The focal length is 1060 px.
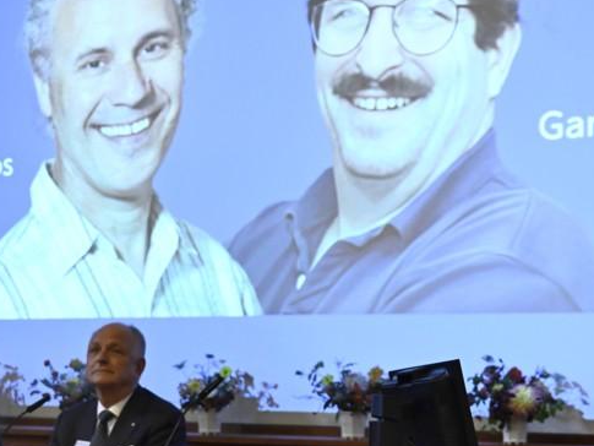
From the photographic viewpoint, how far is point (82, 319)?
5586 millimetres

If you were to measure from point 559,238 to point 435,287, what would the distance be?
24.0 inches

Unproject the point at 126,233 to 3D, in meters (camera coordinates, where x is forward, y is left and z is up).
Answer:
(5.53, 0.83, -0.06)

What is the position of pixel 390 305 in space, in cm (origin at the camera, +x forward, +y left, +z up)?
(476, -42, -37)

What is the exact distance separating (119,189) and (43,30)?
995mm

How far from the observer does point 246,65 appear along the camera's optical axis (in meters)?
5.27

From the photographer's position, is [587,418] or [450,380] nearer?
[450,380]

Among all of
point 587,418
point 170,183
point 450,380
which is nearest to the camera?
point 450,380

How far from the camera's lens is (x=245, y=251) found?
518 centimetres

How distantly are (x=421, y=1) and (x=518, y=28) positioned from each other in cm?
48

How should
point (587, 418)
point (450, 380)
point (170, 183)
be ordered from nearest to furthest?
point (450, 380)
point (587, 418)
point (170, 183)

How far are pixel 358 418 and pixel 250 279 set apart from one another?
3.04 ft

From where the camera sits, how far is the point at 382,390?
7.55 feet

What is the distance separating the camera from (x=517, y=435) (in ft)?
13.9

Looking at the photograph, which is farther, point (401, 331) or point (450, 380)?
point (401, 331)

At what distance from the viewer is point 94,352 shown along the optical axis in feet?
11.4

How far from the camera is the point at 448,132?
15.4 ft

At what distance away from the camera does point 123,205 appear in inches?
219

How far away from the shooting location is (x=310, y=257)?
5.00 metres

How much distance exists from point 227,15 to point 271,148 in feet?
2.34

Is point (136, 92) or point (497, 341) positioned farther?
point (136, 92)

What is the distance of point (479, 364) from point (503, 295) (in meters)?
0.32

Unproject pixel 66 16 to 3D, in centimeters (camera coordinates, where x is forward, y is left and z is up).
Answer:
(585, 115, 105)
